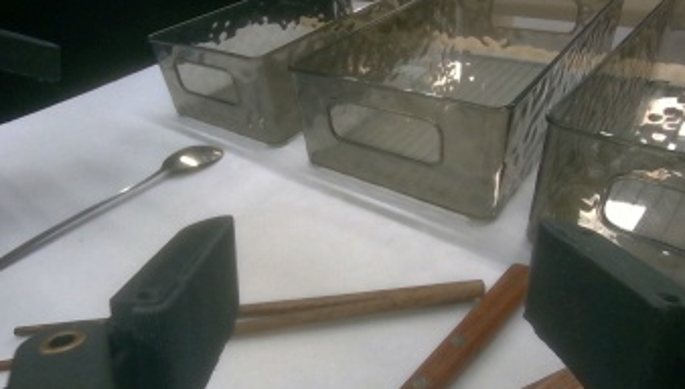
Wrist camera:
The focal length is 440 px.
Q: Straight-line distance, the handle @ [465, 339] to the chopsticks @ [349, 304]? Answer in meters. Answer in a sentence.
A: Between the handle @ [465, 339] and the chopsticks @ [349, 304], the distance is 0.060m.
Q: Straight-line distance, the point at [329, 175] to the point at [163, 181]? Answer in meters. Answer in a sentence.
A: Between the point at [329, 175] and the point at [163, 181], the distance is 0.134m.
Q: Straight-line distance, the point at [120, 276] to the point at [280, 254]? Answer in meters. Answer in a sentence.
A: Between the point at [120, 276] and the point at [280, 254], the distance is 0.100m.
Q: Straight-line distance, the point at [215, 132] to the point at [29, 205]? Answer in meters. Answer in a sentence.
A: Between the point at [215, 132] and the point at [29, 205], the distance is 0.157m.
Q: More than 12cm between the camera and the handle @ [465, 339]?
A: Yep.
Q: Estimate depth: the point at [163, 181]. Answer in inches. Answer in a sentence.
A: The estimated depth of the point at [163, 181] from the camera is 13.7in.
